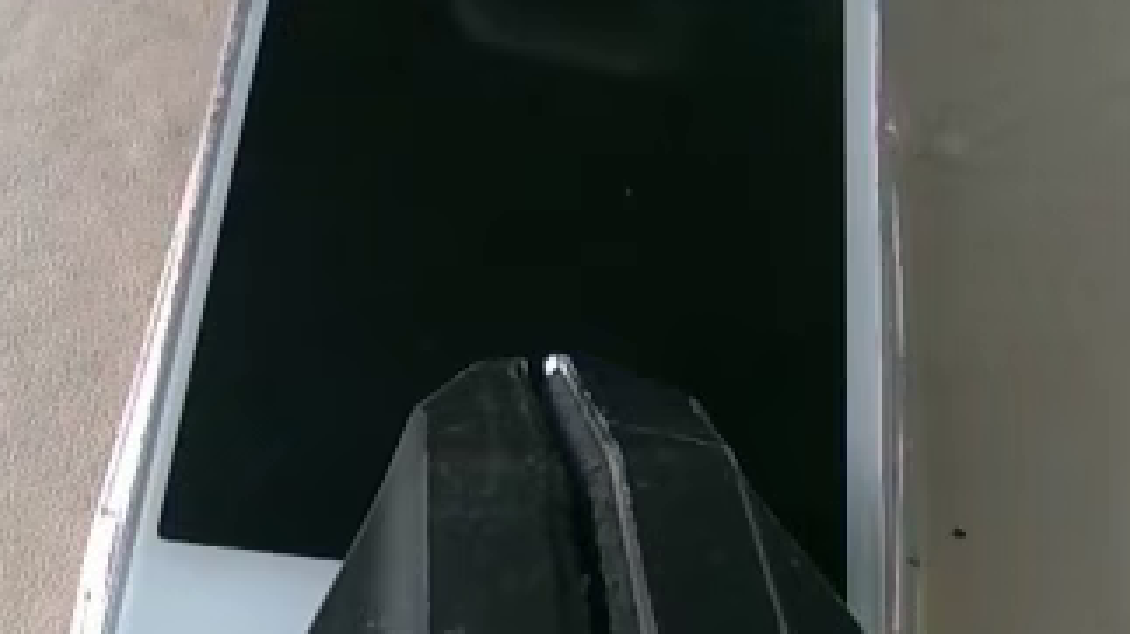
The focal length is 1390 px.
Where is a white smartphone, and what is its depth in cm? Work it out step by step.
Position in the image: (547, 103)
Opposite edges: (189, 194), (881, 166)
Apparent size = √((881 − 189)² + (194 − 166)²) = 693 px
Actual size ≈ 5.9 cm
Distance from the camera = focal length × actual size ÷ apparent size = 1390 × 5.9 ÷ 693 = 11.8 cm
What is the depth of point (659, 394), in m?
0.093
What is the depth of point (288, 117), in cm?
12.1
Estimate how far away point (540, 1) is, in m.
0.124
